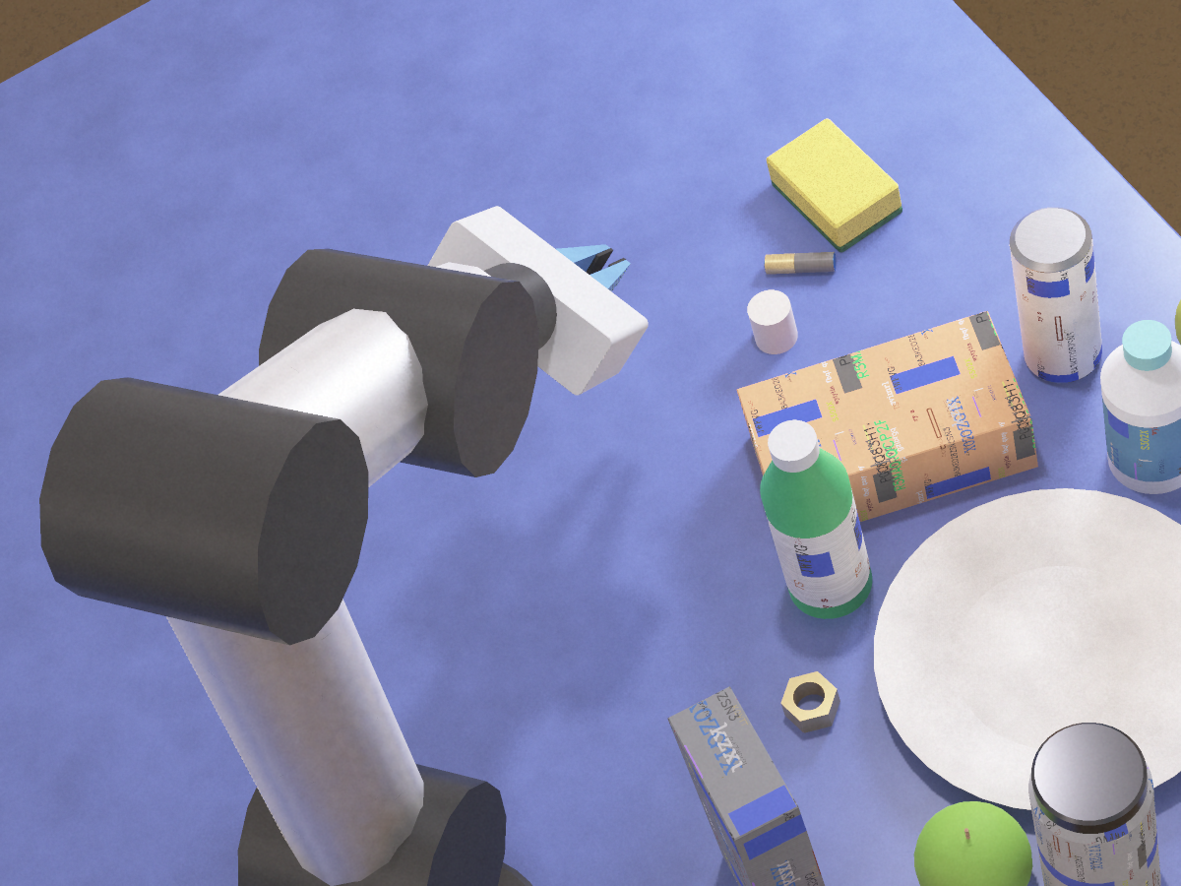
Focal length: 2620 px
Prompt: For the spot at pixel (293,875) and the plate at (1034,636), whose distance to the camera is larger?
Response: The plate at (1034,636).

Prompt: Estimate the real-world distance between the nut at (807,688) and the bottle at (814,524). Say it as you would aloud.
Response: Twelve centimetres.

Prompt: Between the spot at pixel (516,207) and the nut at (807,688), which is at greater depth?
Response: The spot at pixel (516,207).

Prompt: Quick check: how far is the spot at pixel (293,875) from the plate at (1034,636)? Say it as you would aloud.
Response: Fifty-two centimetres.

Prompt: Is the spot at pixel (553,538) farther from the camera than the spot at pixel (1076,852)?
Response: Yep.

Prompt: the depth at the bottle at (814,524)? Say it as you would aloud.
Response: One hundred sixty-three centimetres.

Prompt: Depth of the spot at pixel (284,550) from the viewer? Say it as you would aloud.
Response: One hundred nineteen centimetres.

